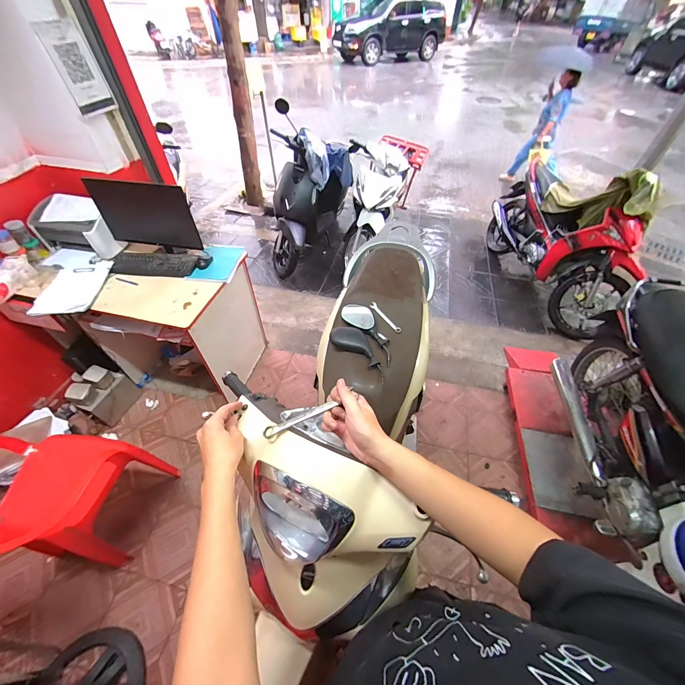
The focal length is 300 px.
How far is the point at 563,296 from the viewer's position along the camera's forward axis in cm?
228.2

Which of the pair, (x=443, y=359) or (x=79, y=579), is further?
(x=443, y=359)

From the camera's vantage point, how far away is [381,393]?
949 mm

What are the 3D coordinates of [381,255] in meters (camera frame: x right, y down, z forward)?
(0.154, -0.343, 1.180)

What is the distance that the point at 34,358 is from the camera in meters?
1.533

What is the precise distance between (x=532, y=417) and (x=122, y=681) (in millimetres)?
2098

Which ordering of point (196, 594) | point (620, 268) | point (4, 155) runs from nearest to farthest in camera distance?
1. point (196, 594)
2. point (4, 155)
3. point (620, 268)

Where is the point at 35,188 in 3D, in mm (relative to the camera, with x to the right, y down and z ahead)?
(-1451, -727, 1412)

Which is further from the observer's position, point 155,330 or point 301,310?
point 301,310

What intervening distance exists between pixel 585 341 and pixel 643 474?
138.3 centimetres

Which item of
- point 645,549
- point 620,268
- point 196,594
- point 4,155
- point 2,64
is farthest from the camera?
point 620,268

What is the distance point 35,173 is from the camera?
1410mm

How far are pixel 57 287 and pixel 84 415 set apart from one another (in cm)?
71.6

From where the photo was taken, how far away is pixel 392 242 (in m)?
1.273

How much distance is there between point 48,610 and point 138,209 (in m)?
1.681

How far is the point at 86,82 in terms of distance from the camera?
48.69 inches

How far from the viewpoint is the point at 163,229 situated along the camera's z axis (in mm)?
1391

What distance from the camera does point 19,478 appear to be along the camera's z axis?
1.119 meters

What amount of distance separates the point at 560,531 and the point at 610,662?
1460 millimetres

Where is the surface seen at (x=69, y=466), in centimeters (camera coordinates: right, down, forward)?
(-99.5, 45.1, 109.0)

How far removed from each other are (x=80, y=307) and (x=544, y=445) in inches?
87.99

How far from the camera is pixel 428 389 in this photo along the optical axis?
1827 millimetres

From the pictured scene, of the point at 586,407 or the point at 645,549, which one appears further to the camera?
the point at 586,407
